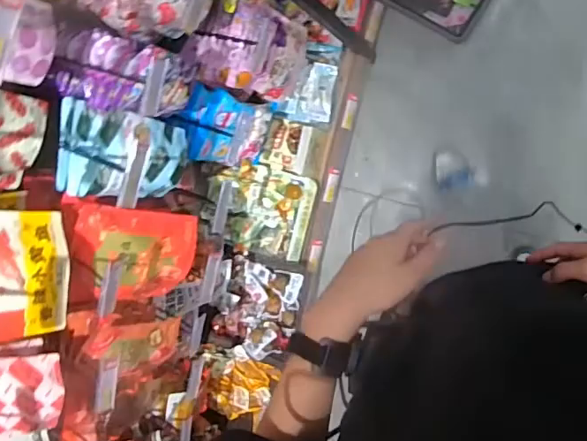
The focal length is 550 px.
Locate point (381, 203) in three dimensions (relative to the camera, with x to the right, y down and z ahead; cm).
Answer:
(24.8, -4.7, 151.9)

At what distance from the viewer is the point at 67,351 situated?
0.859 m

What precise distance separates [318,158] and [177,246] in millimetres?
571

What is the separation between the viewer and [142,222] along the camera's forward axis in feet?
2.986

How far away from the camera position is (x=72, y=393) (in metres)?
0.907

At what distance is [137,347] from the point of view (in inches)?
37.01

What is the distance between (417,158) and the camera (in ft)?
4.945

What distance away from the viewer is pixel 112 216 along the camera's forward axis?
0.861m

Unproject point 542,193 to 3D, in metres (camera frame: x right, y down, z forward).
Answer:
(0.691, -0.064, 1.405)

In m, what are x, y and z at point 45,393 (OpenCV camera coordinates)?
(-0.382, 0.267, 0.732)

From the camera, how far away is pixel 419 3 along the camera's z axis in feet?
4.673

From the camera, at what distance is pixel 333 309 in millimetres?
519

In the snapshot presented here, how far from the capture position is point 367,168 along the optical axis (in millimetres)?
1567
